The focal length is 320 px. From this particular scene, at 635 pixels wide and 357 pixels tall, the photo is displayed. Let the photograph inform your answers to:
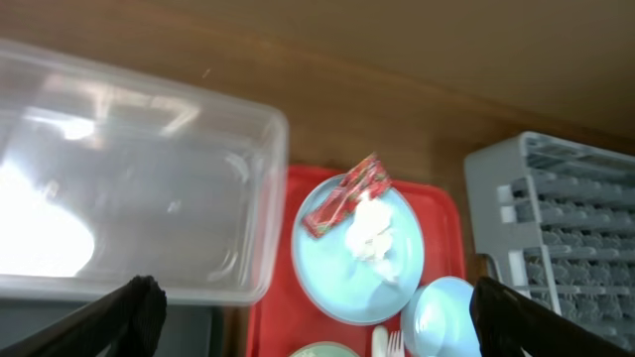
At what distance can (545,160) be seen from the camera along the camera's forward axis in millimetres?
510

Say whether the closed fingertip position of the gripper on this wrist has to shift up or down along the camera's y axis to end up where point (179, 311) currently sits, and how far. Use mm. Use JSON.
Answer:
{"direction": "down", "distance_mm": 103}

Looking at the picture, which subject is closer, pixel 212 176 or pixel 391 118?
pixel 212 176

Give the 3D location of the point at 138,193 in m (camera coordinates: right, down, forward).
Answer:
(-0.196, 0.016, 0.350)

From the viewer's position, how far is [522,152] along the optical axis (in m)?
0.445

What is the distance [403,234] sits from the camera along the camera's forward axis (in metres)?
0.441

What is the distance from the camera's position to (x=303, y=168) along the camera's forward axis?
413 millimetres

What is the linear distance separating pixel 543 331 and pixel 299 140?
1.286 ft

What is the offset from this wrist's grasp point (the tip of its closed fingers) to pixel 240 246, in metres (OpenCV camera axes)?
(-0.088, 0.044, 0.276)

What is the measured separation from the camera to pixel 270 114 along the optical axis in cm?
32.2

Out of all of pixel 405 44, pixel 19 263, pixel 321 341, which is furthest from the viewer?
pixel 405 44

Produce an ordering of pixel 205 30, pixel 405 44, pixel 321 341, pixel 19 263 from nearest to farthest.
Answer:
1. pixel 19 263
2. pixel 321 341
3. pixel 205 30
4. pixel 405 44

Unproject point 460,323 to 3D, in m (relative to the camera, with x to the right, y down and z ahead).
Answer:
(0.192, 0.193, 0.428)

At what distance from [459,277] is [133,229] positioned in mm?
420

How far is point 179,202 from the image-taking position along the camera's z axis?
1.189ft

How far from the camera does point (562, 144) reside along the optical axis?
47.9 cm

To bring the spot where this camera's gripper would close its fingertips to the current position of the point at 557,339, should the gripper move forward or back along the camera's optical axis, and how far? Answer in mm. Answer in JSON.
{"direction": "back", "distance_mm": 34}

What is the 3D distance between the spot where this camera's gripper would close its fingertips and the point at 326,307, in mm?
305

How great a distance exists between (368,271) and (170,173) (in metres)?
0.271

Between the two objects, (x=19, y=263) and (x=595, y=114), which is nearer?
(x=19, y=263)

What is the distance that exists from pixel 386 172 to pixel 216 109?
0.854 feet

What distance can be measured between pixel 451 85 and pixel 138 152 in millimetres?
507

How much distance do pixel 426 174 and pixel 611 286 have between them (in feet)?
1.256

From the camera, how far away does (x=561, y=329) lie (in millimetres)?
62

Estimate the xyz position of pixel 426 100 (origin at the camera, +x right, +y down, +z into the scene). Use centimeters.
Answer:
(18.4, -13.4, 54.7)

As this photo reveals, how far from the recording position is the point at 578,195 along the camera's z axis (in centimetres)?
54.5

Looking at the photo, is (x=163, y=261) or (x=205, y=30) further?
(x=205, y=30)
